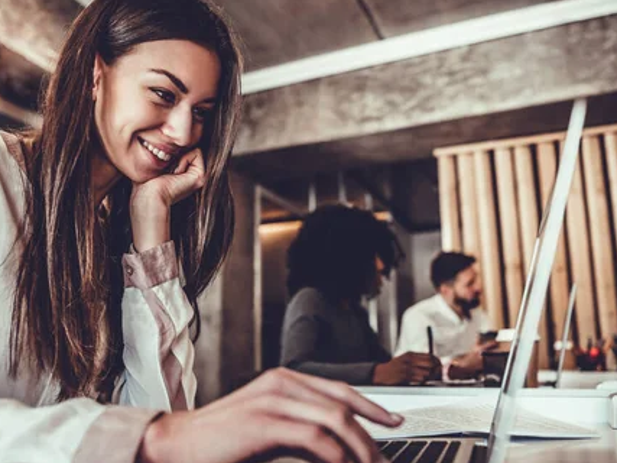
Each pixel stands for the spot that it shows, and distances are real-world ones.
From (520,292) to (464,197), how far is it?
32.6 inches

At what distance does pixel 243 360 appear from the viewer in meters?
4.91

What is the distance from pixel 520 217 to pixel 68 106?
415cm

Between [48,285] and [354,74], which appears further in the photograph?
[354,74]

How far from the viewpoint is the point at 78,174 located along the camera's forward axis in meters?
0.98

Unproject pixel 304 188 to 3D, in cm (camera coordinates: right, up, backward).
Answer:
(-5, 42, -597)

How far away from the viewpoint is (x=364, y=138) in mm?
4363

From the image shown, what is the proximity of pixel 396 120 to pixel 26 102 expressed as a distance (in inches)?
97.5

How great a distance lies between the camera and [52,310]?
0.87 m

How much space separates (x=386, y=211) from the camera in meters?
7.60

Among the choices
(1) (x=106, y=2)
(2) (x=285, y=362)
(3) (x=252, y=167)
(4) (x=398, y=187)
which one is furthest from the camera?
(4) (x=398, y=187)

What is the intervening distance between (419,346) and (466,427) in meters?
2.75

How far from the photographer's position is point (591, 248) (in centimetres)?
443

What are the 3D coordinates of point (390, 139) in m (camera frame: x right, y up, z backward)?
(0.59, 0.66, -4.43)

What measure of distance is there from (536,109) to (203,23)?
3.27 meters

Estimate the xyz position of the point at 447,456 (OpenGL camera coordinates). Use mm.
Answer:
(144, -235, -641)

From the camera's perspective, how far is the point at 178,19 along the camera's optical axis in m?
1.13

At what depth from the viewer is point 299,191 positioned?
19.7 ft

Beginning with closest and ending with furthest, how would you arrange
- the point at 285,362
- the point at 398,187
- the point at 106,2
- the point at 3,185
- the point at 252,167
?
the point at 3,185
the point at 106,2
the point at 285,362
the point at 252,167
the point at 398,187

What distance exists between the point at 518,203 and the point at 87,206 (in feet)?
13.9

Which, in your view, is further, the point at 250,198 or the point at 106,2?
the point at 250,198

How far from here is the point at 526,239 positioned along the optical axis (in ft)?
15.1

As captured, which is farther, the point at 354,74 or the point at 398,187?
the point at 398,187
